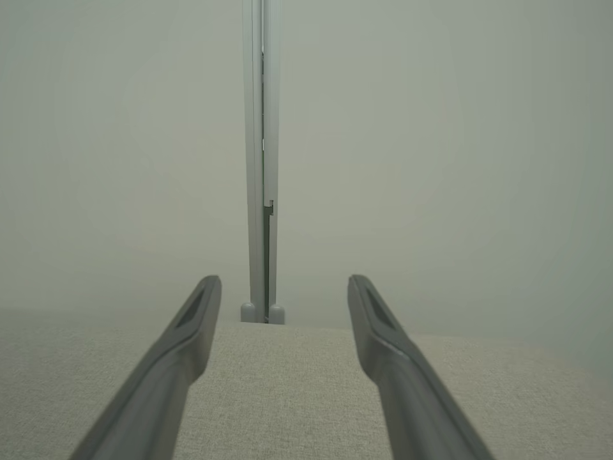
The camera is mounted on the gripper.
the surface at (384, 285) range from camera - 758 mm.
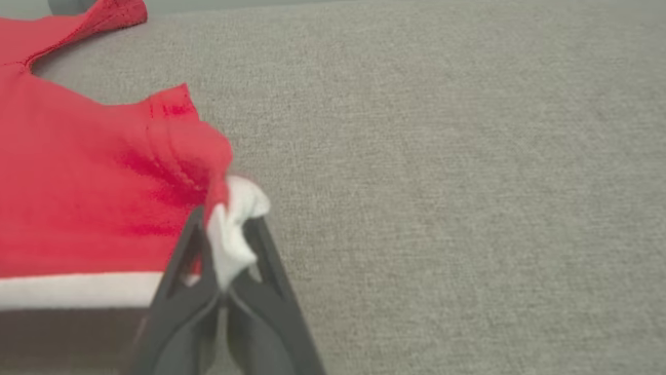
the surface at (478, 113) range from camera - 243 mm.
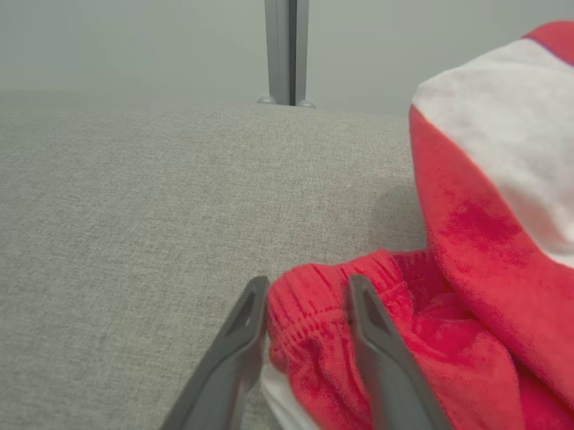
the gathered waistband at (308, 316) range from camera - 97 mm.
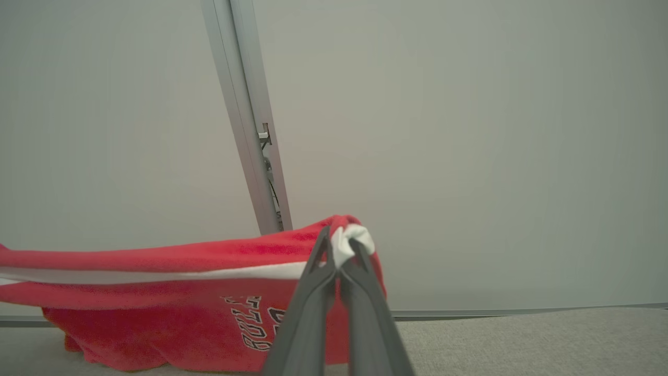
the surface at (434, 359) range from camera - 211 mm.
